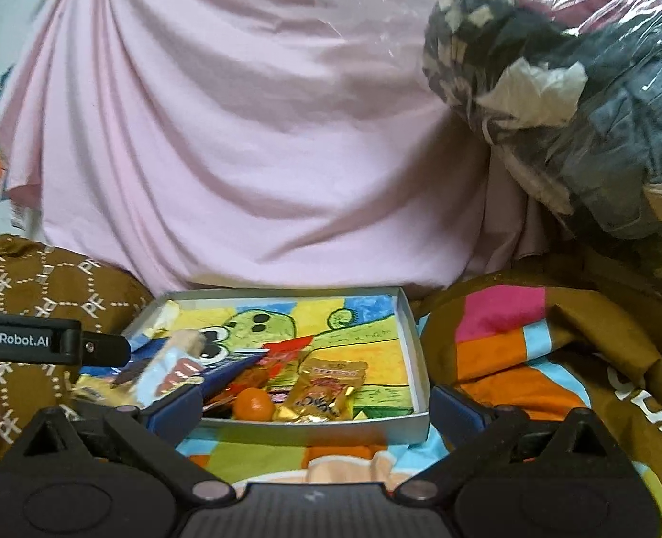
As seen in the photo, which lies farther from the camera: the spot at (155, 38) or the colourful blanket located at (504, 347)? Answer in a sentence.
Looking at the spot at (155, 38) and the colourful blanket located at (504, 347), the one further back is the spot at (155, 38).

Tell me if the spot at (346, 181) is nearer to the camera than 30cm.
No.

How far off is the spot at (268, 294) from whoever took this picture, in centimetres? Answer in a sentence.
The image puts the spot at (268, 294) at a depth of 48.7cm.

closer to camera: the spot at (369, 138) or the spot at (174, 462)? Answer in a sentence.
In the depth comparison of the spot at (369, 138) and the spot at (174, 462), the closer one is the spot at (174, 462).

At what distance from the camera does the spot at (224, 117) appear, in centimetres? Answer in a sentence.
From the viewpoint of this photo, the spot at (224, 117) is 49.2cm away.

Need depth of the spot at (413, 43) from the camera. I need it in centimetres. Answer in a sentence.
The camera's distance to the spot at (413, 43) comes out to 44.8cm.

